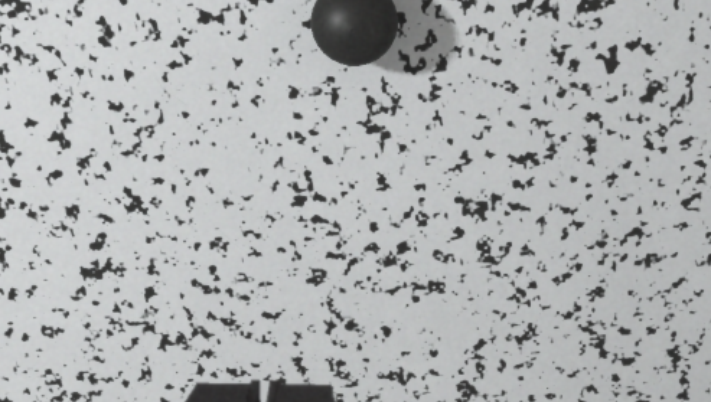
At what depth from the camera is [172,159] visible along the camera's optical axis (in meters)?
0.46

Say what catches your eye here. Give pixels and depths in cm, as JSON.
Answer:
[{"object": "ball", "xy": [354, 22], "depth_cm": 39.2}]

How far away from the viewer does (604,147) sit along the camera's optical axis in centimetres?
45.0

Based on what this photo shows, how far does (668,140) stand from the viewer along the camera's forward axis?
0.45 m

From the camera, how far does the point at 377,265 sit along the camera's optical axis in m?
0.48

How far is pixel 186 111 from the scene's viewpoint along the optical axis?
17.76 inches

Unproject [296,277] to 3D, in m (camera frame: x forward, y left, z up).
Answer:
(0.484, 0.032, -0.041)

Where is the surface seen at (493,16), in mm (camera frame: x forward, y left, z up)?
(428, -66, 88)

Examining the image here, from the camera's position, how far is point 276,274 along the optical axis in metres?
0.48

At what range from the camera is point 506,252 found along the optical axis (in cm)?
47.4

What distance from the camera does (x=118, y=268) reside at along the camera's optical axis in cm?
48.5
